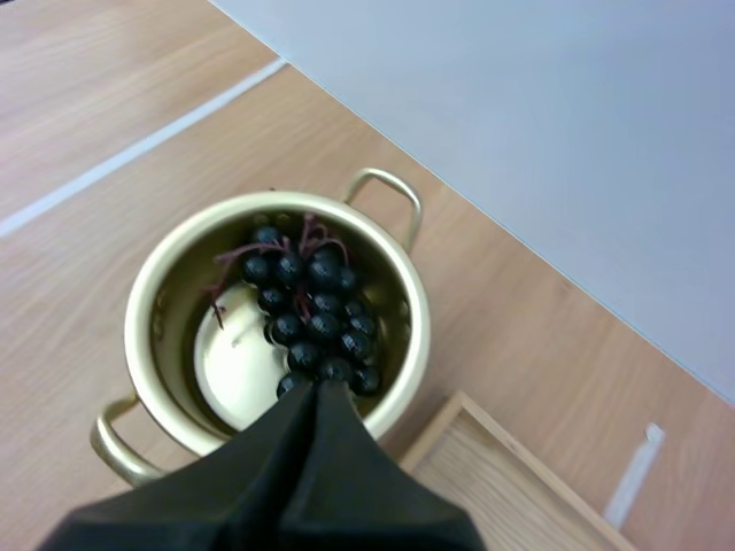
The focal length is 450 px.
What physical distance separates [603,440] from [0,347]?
41.8 cm

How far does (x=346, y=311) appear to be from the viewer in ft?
0.883

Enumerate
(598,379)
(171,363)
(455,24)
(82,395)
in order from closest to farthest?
(171,363) → (82,395) → (455,24) → (598,379)

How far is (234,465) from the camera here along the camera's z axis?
69 millimetres

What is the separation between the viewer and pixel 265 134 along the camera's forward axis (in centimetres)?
40.2

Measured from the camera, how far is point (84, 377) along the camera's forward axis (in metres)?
0.288

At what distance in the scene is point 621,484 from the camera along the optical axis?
309 mm

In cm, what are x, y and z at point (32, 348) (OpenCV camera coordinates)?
(-22.2, 4.6, 29.1)

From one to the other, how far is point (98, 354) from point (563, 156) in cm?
34.5

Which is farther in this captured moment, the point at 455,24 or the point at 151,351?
the point at 455,24

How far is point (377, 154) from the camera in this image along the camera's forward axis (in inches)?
16.21

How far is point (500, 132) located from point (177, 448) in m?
0.312

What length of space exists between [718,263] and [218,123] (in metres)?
0.399

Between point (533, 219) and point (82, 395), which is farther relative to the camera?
point (533, 219)

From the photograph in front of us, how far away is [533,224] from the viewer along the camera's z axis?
367 millimetres

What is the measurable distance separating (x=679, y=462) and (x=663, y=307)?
0.372ft

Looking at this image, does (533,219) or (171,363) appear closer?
(171,363)

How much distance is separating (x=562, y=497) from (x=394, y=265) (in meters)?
0.179

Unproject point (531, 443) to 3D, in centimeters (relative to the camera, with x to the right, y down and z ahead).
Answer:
(11.3, 11.6, 31.3)

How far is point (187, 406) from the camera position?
9.32 inches

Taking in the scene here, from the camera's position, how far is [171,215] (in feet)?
1.151

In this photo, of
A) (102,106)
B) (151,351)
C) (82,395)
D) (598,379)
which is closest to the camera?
(151,351)

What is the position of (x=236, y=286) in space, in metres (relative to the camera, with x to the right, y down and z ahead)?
(-0.092, 0.005, 0.303)
